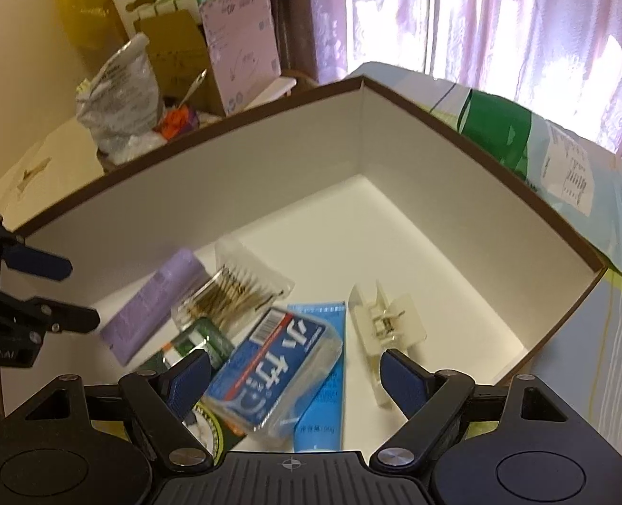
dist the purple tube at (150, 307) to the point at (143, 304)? approximately 0.7 centimetres
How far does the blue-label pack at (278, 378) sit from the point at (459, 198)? approximately 18.6 centimetres
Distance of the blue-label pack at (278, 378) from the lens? approximately 20.0 centimetres
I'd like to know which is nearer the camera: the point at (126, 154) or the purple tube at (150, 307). the purple tube at (150, 307)
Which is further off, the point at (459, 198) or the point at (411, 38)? the point at (411, 38)
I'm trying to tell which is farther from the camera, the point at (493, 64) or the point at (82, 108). the point at (493, 64)
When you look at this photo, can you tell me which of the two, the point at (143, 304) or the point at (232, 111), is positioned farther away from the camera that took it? the point at (232, 111)
